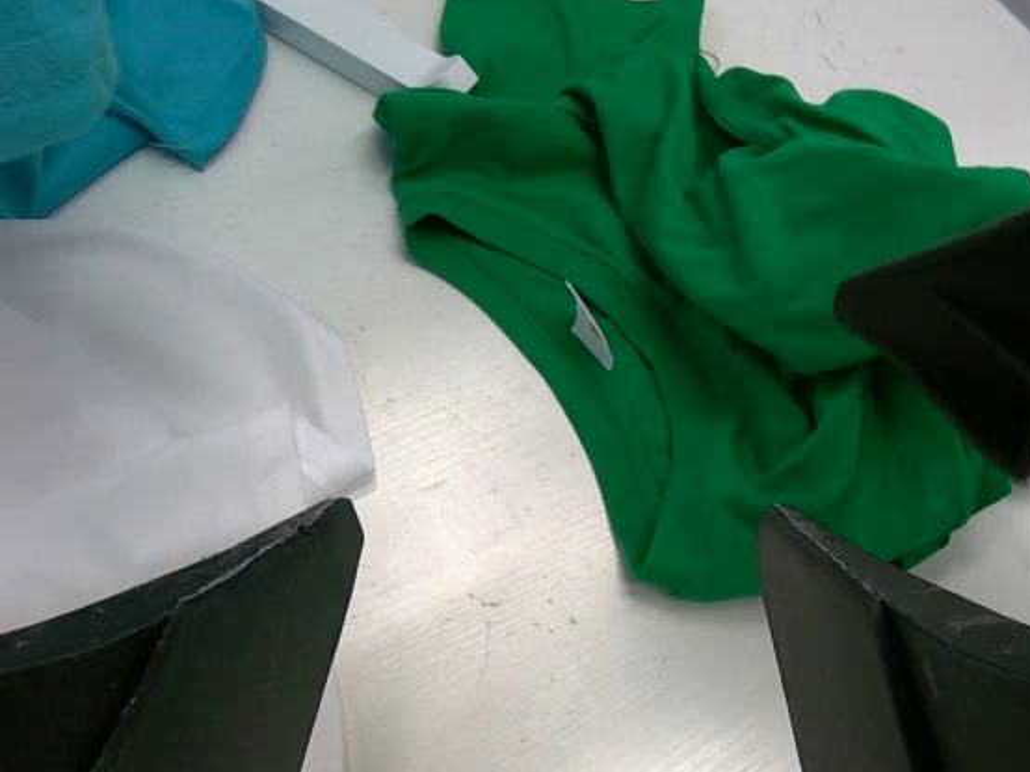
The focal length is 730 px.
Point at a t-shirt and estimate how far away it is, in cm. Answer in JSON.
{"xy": [659, 216], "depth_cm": 33.5}
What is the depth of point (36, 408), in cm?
25.3
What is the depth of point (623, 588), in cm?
30.0
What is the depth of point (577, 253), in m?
0.351
